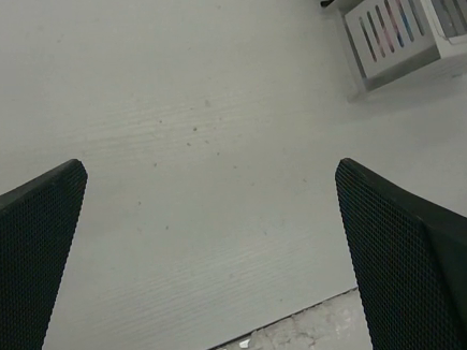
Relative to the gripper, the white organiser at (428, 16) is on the right.
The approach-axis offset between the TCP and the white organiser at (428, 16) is 21.6 cm.
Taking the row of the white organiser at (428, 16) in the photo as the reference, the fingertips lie below it.
